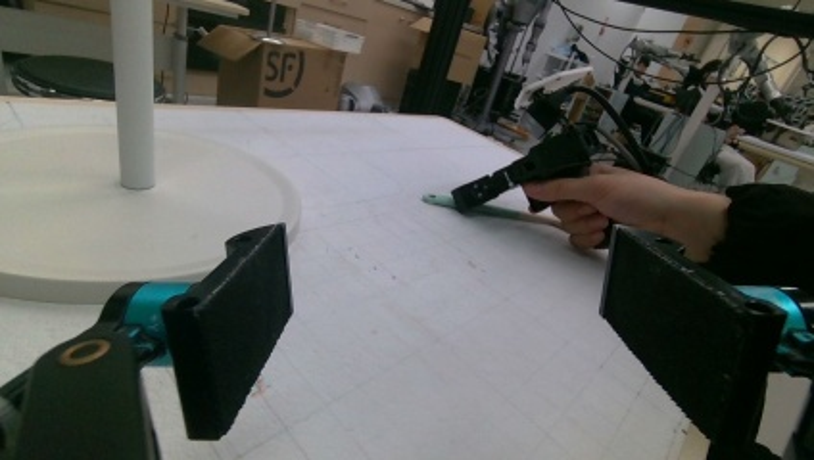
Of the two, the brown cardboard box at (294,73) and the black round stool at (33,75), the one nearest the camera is the black round stool.
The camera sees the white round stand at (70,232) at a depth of 213 millimetres.
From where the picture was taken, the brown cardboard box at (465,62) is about 2973 millimetres away.
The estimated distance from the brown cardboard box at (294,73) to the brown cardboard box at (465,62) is 1566 millimetres.
